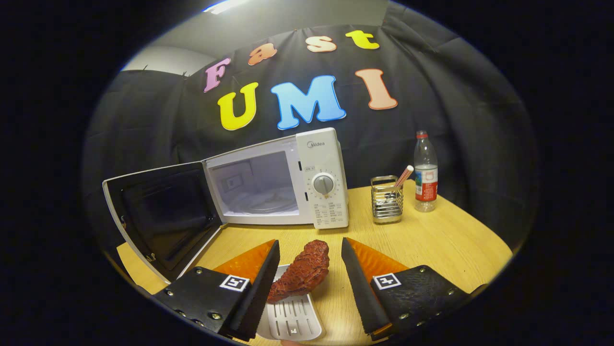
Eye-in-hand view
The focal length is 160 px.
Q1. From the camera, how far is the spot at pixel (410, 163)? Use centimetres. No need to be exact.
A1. About 62 centimetres.

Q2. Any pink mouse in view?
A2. No.

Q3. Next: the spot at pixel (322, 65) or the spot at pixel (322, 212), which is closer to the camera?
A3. The spot at pixel (322, 212).

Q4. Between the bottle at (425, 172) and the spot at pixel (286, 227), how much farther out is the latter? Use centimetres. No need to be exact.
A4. About 8 centimetres.

